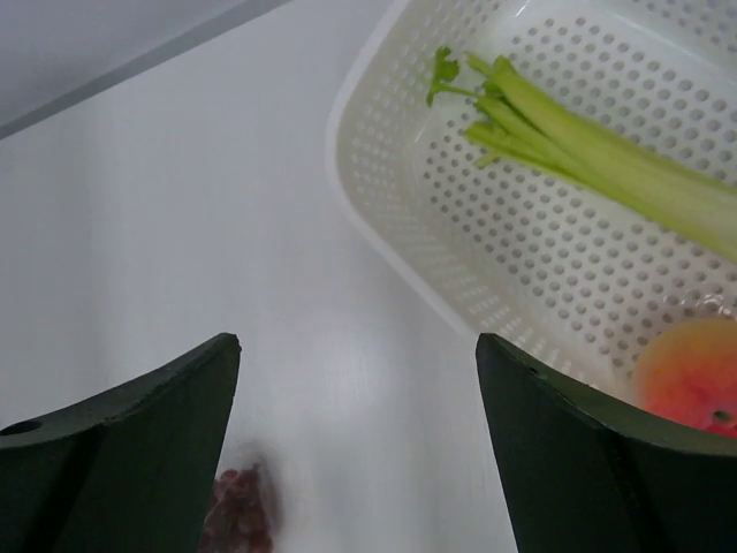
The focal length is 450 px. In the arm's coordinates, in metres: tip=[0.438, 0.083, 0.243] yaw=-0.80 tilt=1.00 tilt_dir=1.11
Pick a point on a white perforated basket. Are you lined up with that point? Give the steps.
White perforated basket: pixel (527, 258)
Where the gripper would land if lowered straight down: (463, 323)
Offset right in the picture ≈ 0.028 m
Offset up in the picture ≈ 0.045 m
Picture right, in the arm's axes = (cos(yaw), sin(yaw)) = (cos(-0.80), sin(-0.80)) = (0.697, -0.717)
Picture up, in the arm's axes = (-sin(yaw), cos(yaw)) = (0.717, 0.697)
Move = offset right * picture right + offset up * picture up = 0.028 * (0.697, -0.717) + 0.045 * (0.717, 0.697) = (0.052, 0.011) m
New position = tip + move = (0.438, 0.083) + (0.052, 0.011) = (0.490, 0.094) m
Distance to move = sqrt(0.052^2 + 0.011^2) = 0.053 m
Lined up (within 0.02 m)? 0.053 >= 0.02, so no
